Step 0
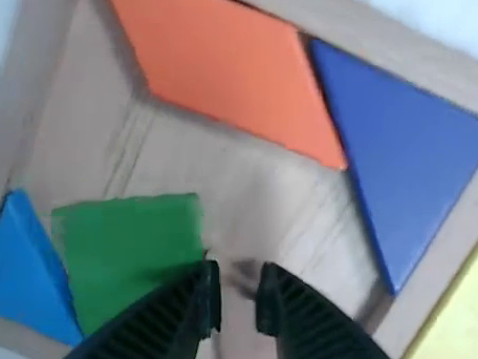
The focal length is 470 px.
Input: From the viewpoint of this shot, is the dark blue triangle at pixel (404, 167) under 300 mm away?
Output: Yes.
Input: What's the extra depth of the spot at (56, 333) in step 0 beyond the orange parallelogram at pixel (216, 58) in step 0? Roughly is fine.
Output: Around 31 mm.
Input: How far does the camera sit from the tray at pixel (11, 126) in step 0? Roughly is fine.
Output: Around 118 mm.
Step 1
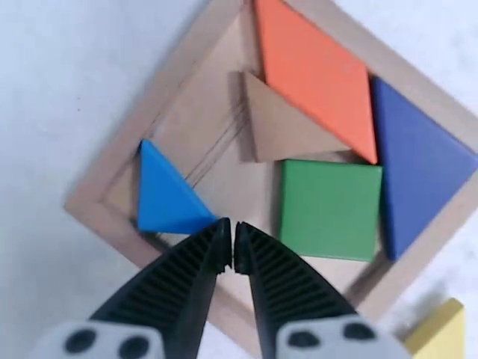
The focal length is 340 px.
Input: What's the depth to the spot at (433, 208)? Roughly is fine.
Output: Around 121 mm.
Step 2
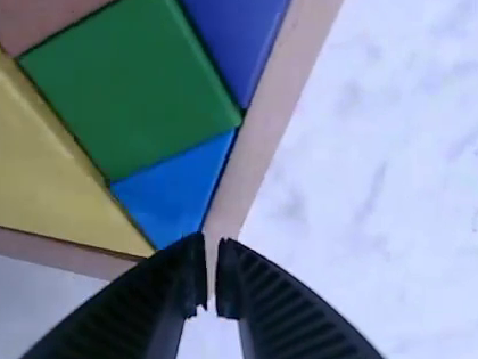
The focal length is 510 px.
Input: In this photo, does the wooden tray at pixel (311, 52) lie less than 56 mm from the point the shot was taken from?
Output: No.
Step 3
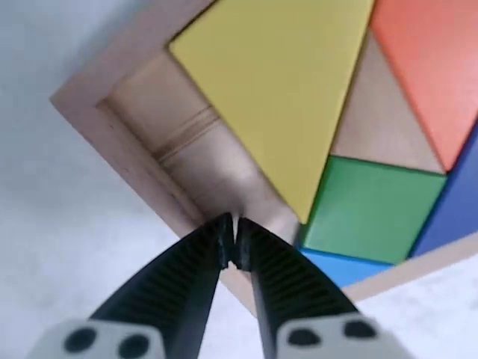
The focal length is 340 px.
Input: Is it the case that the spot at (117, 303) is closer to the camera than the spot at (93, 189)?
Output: Yes.
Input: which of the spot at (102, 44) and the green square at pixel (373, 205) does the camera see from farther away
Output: The green square at pixel (373, 205).
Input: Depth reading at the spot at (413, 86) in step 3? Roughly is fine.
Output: Around 124 mm.
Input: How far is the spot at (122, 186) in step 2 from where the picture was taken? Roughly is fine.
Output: Around 123 mm.
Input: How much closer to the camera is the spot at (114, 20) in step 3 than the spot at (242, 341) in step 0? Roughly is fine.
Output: 23 mm.
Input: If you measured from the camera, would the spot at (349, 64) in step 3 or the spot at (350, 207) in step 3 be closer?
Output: The spot at (349, 64) in step 3.
